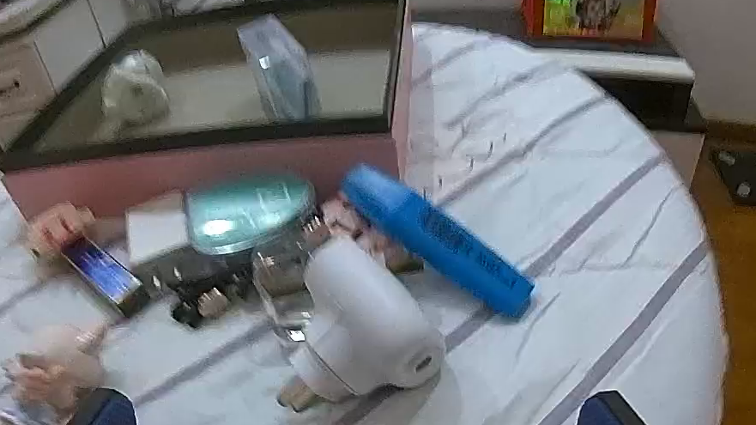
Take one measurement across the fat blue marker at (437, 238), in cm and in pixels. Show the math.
Real span ≈ 10.5 cm
Opposite edges: (347, 174), (527, 303)
Span in the image = √((527 - 347)² + (303 - 174)²) = 221 px
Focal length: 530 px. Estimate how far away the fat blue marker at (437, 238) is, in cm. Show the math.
Distance = focal length · real span / span in the image = 530 · 10.5 / 221 = 25.2 cm
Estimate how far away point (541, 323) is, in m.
0.23
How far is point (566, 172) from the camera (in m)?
0.30
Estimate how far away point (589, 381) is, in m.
0.20
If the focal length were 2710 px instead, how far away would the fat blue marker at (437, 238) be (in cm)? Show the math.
Distance = focal length · real span / span in the image = 2710 · 10.5 / 221 = 128.8 cm
